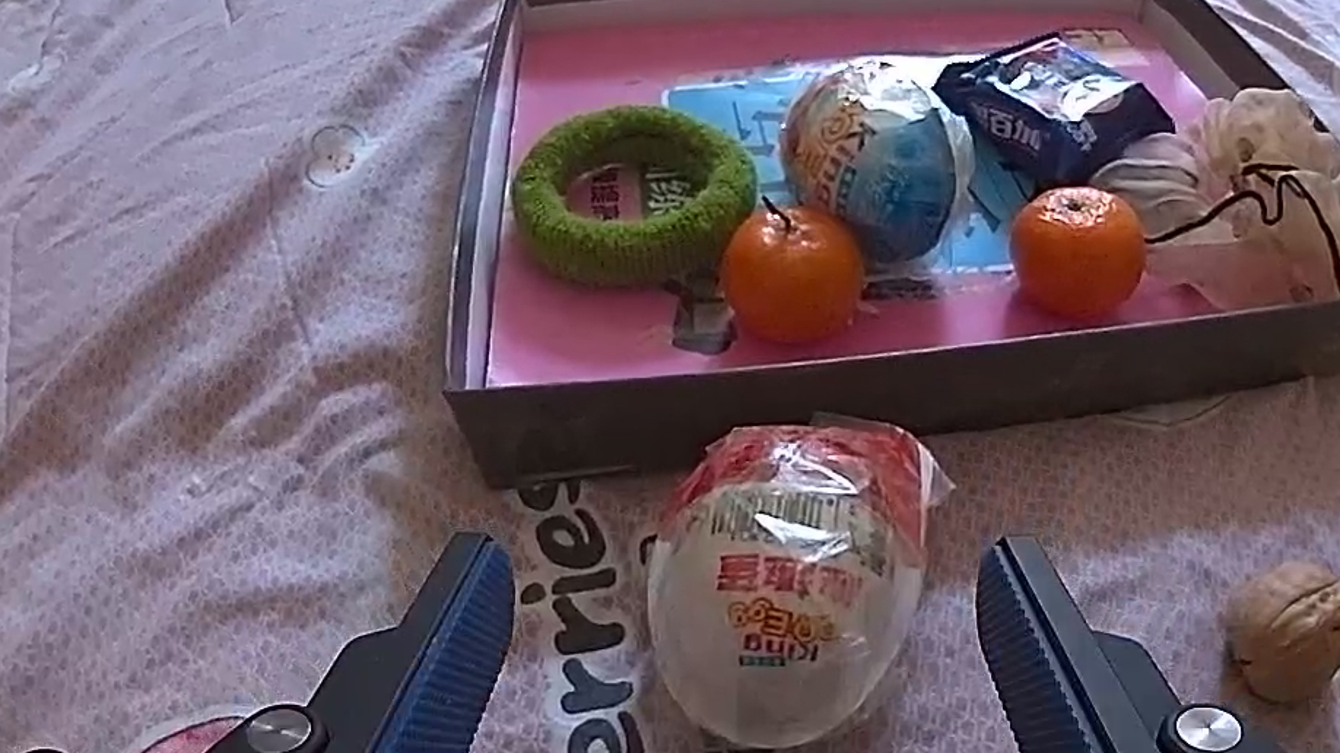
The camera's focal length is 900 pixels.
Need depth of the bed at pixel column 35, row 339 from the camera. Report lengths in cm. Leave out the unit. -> 24.0
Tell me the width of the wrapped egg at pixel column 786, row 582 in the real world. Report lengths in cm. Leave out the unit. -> 5.5
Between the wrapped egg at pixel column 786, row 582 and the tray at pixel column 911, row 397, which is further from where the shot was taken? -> tray
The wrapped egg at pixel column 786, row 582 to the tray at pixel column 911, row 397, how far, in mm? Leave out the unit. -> 78
